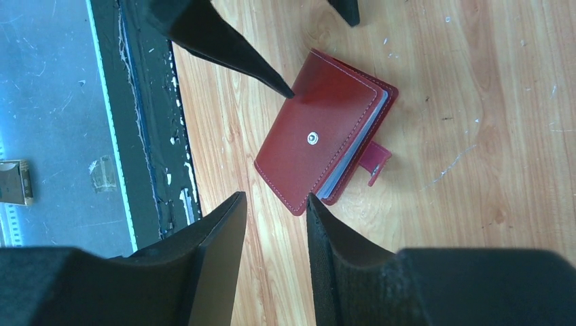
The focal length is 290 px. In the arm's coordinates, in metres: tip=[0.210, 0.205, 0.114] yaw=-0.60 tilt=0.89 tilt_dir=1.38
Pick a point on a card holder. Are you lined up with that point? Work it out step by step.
Card holder: at (318, 144)
Spot straight below the gripper: (315, 183)
Gap right in the picture ~ 0.001 m
Gap up in the picture ~ 0.027 m
Picture right, in the arm's axes = (cos(yaw), sin(yaw)) = (cos(-0.60), sin(-0.60)) = (0.825, -0.565)
Picture up, in the arm's axes = (-sin(yaw), cos(yaw)) = (0.565, 0.825)
Move = gap right * picture right + gap up * picture up = 0.001 * (0.825, -0.565) + 0.027 * (0.565, 0.825) = (0.016, 0.022) m
New position = tip + move = (0.210, 0.205) + (0.016, 0.022) = (0.226, 0.227) m
Length of the move = sqrt(0.016**2 + 0.022**2) = 0.027 m
Lined up (within 0.02 m)? 0.027 >= 0.02, so no
